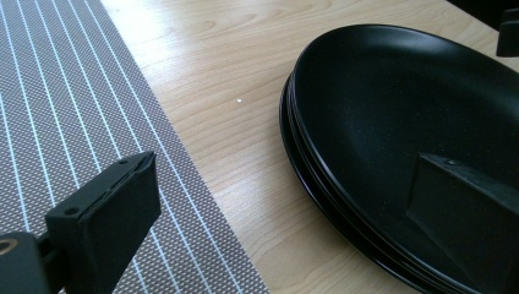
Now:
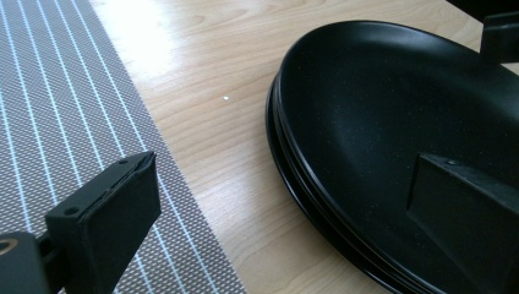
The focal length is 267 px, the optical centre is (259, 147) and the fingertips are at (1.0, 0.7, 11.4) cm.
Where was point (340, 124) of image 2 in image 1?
[352, 124]
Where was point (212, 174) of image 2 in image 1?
[228, 174]
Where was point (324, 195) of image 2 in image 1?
[341, 191]
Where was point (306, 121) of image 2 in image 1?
[319, 122]
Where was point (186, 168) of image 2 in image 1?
[204, 168]
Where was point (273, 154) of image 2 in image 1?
[288, 154]
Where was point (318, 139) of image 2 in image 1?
[331, 138]
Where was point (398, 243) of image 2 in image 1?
[411, 236]
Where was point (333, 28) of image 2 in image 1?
[342, 32]
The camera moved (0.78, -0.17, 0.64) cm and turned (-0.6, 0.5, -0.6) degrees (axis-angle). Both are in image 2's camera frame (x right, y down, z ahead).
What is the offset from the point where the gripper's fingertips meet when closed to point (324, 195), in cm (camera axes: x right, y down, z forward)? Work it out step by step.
In image 1: (341, 191)
Lens distortion: small
With the camera's turn undone = (341, 191) rotated by (0.6, -0.5, 0.6) degrees = (338, 189)
Disparity in x = 338 - 324 = 14 px
Pixels from centre = 338 - 259 = 79 px
Depth = (focal length · move right - pixels from centre · move ahead) / disparity = (267 · 0.78 - 79 · 0.64) / 14 = (208.26 - 50.56) / 14 = 157.7 / 14 = 11.3 cm
Right of the camera = (x - centre x) · depth / focal length = (324 - 259) · 11.3 / 267 = 2.8 cm
Down from the camera = (y - centre y) · depth / focal length = (195 - 147) · 11.3 / 267 = 2.0 cm
From the fingertips = (right, down, depth) - fingertips = (2.8, 2.0, 11.3) - (1.0, 0.7, 11.4) = (1.8, 1.3, -0.1) cm
Would the fingertips close on that exact spot? maybe
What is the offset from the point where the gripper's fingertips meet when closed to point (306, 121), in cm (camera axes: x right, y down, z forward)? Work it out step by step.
In image 1: (319, 122)
Lens distortion: small
With the camera's turn undone = (319, 122) rotated by (0.6, -0.5, 0.6) degrees = (317, 120)
Disparity in x = 317 - 306 = 11 px
Pixels from centre = 317 - 259 = 58 px
Depth = (focal length · move right - pixels from centre · move ahead) / disparity = (267 · 0.78 - 58 · 0.64) / 11 = (208.26 - 37.12) / 11 = 171.14 / 11 = 15.6 cm
Right of the camera = (x - centre x) · depth / focal length = (306 - 259) · 15.6 / 267 = 2.7 cm
Down from the camera = (y - centre y) · depth / focal length = (121 - 147) · 15.6 / 267 = -1.5 cm
From the fingertips = (right, down, depth) - fingertips = (2.7, -1.5, 15.6) - (1.0, 0.7, 11.4) = (1.7, -2.2, 4.2) cm
Would the fingertips close on that exact spot? no
